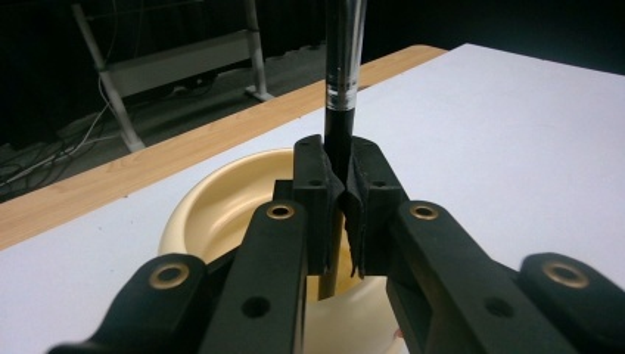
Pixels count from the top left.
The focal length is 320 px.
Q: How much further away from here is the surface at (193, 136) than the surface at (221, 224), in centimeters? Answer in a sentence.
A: Compared with the surface at (221, 224), the surface at (193, 136) is farther from the lens by 24.0 cm.
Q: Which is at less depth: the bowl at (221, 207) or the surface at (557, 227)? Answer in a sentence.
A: Of the two, the bowl at (221, 207) and the surface at (557, 227), the one nearest the camera is the bowl at (221, 207).
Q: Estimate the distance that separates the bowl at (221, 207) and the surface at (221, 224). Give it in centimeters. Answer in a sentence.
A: The actual distance between the bowl at (221, 207) and the surface at (221, 224) is close to 0.9 cm.
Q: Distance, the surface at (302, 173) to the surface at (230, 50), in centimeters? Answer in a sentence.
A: A straight line from the surface at (302, 173) to the surface at (230, 50) would be 187.6 cm long.
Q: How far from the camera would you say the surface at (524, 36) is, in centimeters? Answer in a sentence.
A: The distance from the camera to the surface at (524, 36) comes out to 81.1 cm.
